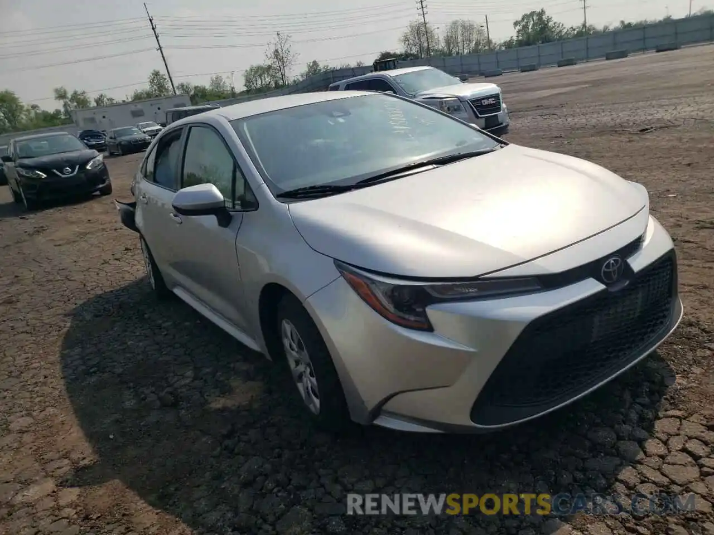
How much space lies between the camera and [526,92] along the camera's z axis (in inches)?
961

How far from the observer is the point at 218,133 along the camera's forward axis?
361 cm

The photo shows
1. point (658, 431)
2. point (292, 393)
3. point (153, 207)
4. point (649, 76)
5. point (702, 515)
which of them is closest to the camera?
point (702, 515)

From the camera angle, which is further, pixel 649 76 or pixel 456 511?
pixel 649 76

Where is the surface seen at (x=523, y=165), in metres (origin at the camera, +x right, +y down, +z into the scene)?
(0.93, -0.57, 3.22)

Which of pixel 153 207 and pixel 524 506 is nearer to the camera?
pixel 524 506

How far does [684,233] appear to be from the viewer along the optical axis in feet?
15.6

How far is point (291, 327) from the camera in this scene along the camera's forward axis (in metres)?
2.88

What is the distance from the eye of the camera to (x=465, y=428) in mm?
2303

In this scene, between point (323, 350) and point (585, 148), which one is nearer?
point (323, 350)

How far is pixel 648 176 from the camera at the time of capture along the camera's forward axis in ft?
22.1

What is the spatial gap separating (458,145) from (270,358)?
176 cm

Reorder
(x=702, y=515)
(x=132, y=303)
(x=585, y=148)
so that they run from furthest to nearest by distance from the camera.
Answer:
(x=585, y=148) → (x=132, y=303) → (x=702, y=515)

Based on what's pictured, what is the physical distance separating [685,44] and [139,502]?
58321 millimetres

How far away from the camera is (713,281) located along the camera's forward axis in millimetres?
3850

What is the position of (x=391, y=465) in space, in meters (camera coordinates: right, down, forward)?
(0.16, 0.91, 2.66)

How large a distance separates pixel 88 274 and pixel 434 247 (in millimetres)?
5759

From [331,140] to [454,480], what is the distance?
6.78 feet

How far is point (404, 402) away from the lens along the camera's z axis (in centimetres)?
238

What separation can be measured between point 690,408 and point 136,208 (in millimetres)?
4503

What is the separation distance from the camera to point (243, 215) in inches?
126

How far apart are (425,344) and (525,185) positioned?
1.12 m

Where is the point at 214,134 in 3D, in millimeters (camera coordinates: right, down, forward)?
(-907, -850, 3682)
